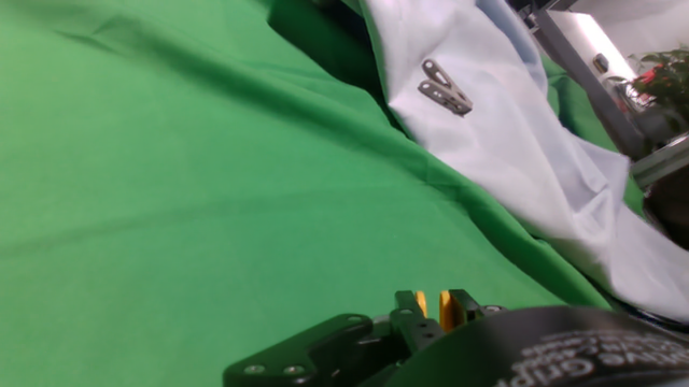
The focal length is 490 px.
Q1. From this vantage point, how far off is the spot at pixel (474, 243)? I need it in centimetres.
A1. The camera sees the spot at pixel (474, 243) at a depth of 37 centimetres.

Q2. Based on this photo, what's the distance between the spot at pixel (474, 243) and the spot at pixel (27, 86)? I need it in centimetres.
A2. Between the spot at pixel (474, 243) and the spot at pixel (27, 86), the distance is 29 centimetres.

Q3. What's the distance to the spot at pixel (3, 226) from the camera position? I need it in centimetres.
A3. From the lens, the spot at pixel (3, 226) is about 17 centimetres away.

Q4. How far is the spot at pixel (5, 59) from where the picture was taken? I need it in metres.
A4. The spot at pixel (5, 59) is at a depth of 0.20 metres.

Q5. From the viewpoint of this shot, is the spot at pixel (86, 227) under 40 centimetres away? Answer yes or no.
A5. yes

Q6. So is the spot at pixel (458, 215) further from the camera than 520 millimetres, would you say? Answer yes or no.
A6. no

